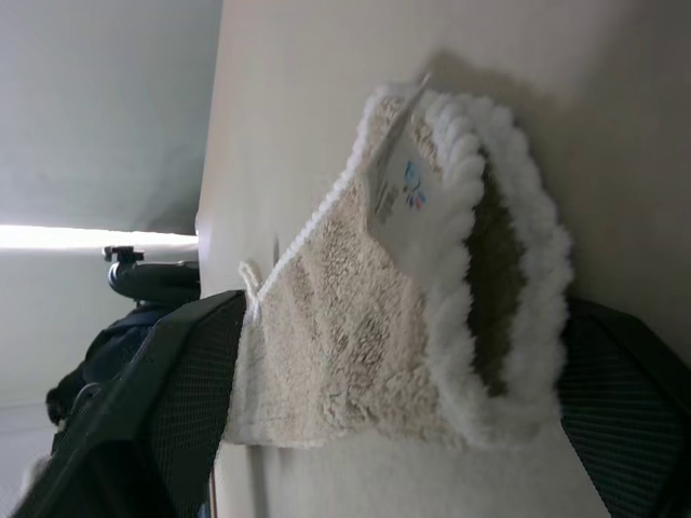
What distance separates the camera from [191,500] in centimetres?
6.9

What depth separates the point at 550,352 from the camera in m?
0.076

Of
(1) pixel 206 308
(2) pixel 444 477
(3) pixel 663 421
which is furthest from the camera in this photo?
(2) pixel 444 477

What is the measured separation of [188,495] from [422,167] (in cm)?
7.7

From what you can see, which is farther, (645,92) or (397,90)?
(397,90)

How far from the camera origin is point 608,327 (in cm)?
7.0

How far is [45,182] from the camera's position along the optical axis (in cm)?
100.6

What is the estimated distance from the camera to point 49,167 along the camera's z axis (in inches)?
38.47

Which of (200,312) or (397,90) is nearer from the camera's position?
(200,312)

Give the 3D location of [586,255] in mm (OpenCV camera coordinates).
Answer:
(49, -1, 83)

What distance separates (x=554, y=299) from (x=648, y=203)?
0.026 meters

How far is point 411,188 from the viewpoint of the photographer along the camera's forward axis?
94 millimetres

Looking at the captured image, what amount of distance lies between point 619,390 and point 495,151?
49mm

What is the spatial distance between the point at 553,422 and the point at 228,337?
7.0cm

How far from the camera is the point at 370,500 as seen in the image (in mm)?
156

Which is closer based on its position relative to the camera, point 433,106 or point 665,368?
point 665,368

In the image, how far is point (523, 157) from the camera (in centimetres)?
8.7

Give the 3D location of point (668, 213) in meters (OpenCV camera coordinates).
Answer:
(0.060, -0.009, 0.076)

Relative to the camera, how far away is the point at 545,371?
7.6 cm

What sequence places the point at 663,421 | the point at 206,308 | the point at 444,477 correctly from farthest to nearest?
the point at 444,477, the point at 206,308, the point at 663,421

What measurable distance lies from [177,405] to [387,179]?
65mm

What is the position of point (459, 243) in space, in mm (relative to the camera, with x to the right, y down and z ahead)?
(23, -3, 80)

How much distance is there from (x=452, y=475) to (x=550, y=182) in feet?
0.263
